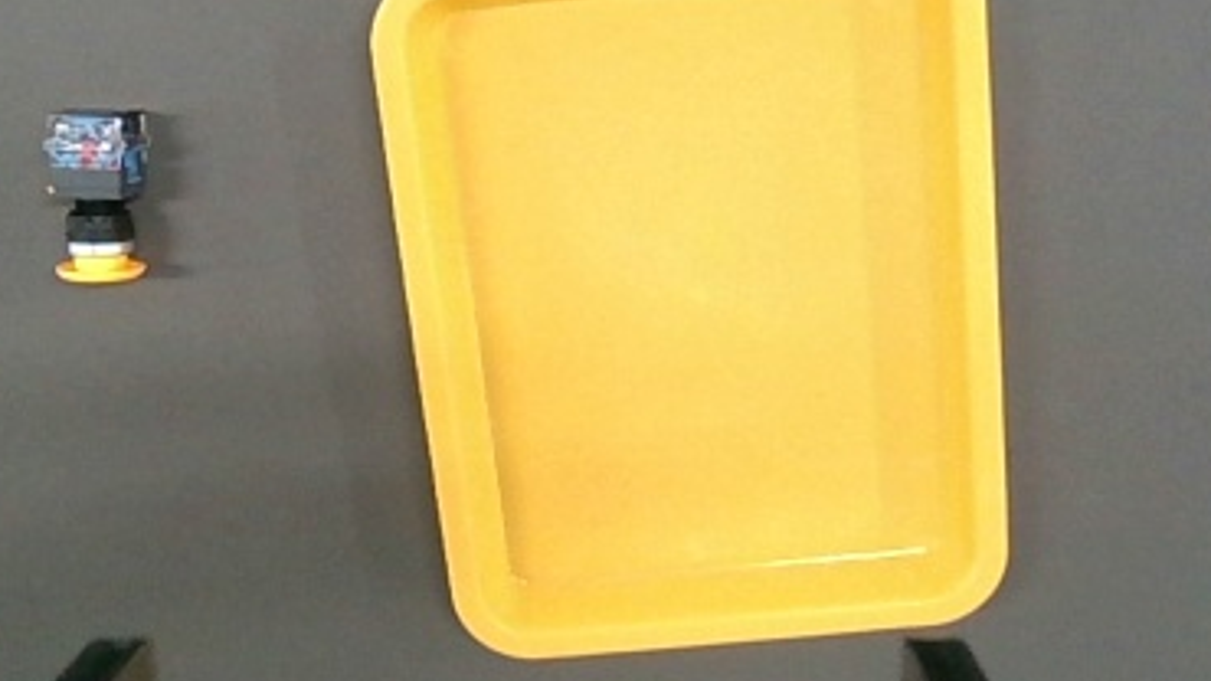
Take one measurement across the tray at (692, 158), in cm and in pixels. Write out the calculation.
Physical size ~ 26.4 cm
Edges: (410, 319), (993, 260)
Apparent size = sqrt((993 - 410)**2 + (319 - 260)**2) = 586 px
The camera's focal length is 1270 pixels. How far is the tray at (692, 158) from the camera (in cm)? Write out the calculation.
Depth = focal length * physical size / apparent size = 1270 * 26.4 / 586 = 57.2 cm
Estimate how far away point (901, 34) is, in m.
0.57
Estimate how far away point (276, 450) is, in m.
0.63
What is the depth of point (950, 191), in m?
0.57
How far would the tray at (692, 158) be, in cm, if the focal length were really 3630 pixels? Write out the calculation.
Depth = focal length * physical size / apparent size = 3630 * 26.4 / 586 = 163.5 cm
